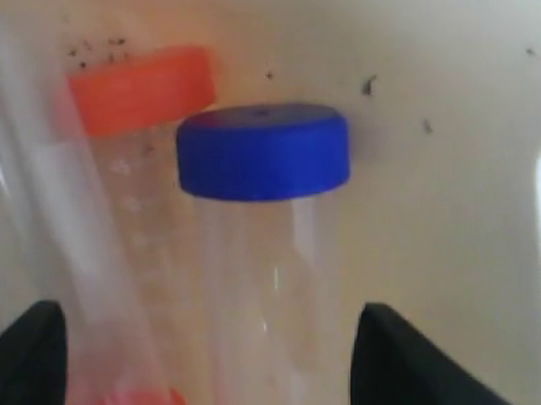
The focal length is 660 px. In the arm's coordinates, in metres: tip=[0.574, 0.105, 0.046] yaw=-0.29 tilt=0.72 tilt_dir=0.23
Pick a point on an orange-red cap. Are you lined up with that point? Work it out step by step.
Orange-red cap: pixel (157, 88)
Spot straight below the gripper: (97, 303)
Error right in the image ≈ 0.000 m
Error up in the image ≈ 0.049 m
Image right, in the arm's axes = (cos(yaw), sin(yaw)) = (cos(-0.29), sin(-0.29)) = (0.958, -0.286)
Image up, in the arm's axes = (-sin(yaw), cos(yaw)) = (0.286, 0.958)
Move = error right × image right + error up × image up = 0.000 × (0.958, -0.286) + 0.049 × (0.286, 0.958) = (0.014, 0.047) m
New position = tip + move = (0.574, 0.105) + (0.014, 0.047) = (0.588, 0.152) m
Length of the move = √(0.014² + 0.047²) = 0.049 m
Lined up (within 0.02 m)? 0.049 ≥ 0.02, so no
